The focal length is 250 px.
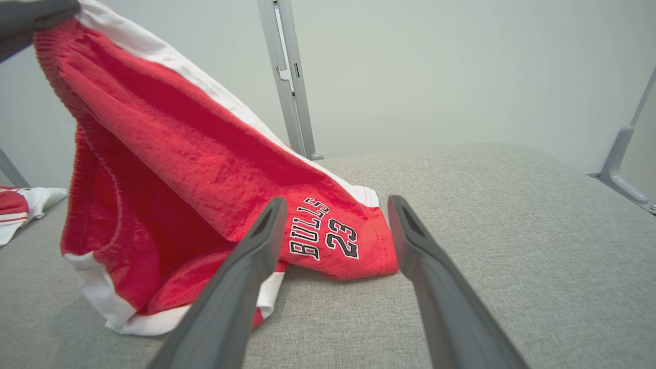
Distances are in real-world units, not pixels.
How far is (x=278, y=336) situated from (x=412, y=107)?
59.8cm

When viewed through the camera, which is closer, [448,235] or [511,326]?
[511,326]

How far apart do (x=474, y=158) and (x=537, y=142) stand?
44.8cm

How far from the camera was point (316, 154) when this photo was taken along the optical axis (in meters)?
0.689

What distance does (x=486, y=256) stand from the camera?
0.226 metres

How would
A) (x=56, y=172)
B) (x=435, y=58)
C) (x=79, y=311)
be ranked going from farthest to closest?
(x=56, y=172), (x=435, y=58), (x=79, y=311)

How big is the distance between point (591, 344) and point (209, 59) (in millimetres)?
763

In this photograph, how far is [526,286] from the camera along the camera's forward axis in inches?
7.81

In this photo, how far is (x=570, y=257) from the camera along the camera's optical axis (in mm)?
214

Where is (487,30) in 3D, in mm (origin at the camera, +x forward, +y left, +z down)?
(552, -360, -343)

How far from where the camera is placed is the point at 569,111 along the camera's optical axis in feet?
2.023

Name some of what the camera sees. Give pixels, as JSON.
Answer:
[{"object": "garment", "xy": [180, 168]}]

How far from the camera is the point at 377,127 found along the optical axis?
659 millimetres

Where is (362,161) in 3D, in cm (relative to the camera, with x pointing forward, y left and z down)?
(41.5, -5.8, -3.6)

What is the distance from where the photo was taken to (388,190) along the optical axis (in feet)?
1.081

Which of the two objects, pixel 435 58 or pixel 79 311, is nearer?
pixel 79 311

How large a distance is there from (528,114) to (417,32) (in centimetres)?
35.5

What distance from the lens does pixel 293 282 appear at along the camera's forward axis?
22.5cm
